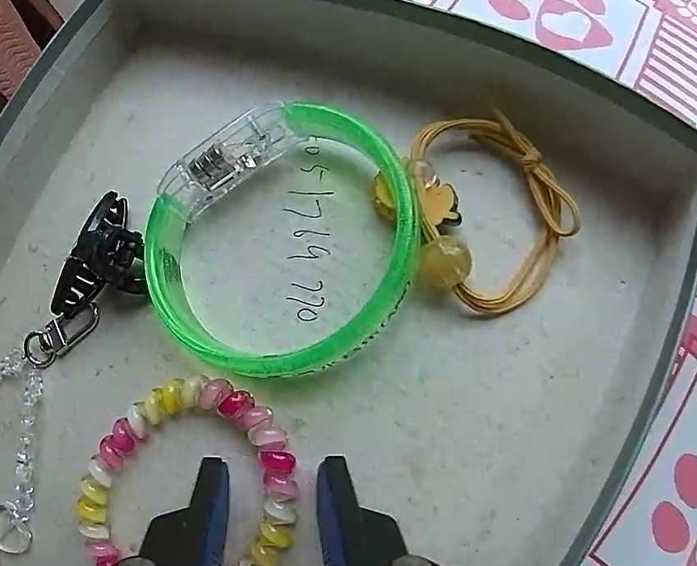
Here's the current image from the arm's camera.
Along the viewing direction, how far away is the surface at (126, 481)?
132 millimeters or so.
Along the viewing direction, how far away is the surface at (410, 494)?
122 millimeters or so.
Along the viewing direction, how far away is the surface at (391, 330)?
134 millimeters or so.
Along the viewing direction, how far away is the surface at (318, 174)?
148 millimeters or so.
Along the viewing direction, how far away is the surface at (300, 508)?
124 millimeters or so.
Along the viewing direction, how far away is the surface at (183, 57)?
172 millimeters or so.
